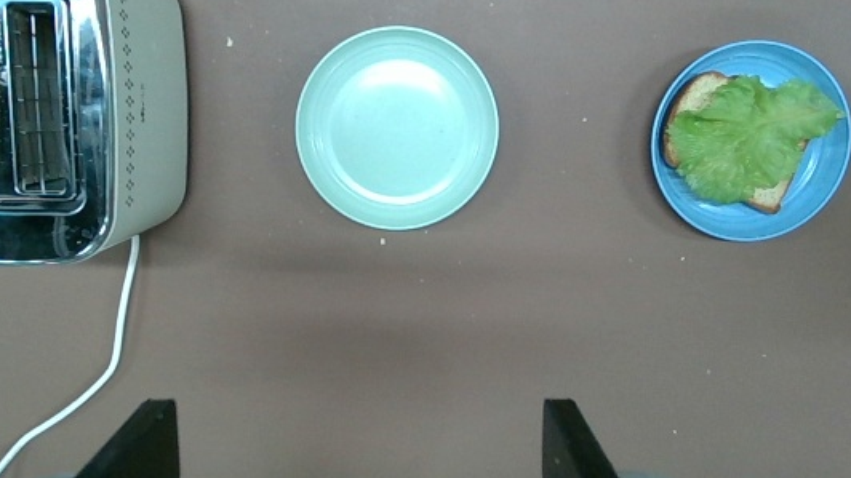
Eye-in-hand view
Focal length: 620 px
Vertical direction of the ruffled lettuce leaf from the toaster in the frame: down
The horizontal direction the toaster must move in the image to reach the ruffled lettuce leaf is right.
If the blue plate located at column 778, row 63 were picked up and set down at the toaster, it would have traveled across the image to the left.
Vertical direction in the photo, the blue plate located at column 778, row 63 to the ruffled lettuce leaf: down.
